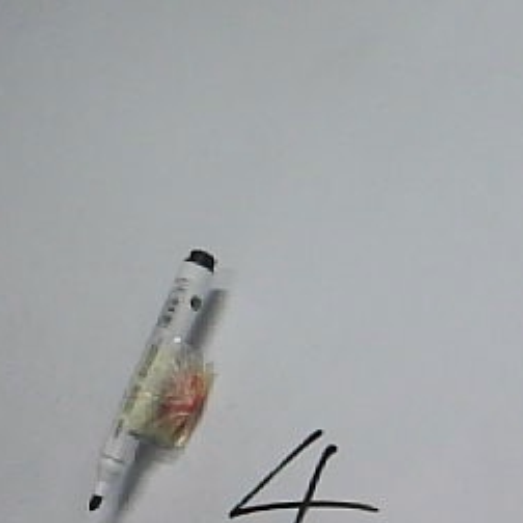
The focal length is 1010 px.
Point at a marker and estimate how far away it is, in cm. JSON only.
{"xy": [169, 384], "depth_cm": 46.9}
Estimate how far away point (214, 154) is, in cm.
53.7
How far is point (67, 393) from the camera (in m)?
0.537
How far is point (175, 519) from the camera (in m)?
0.462
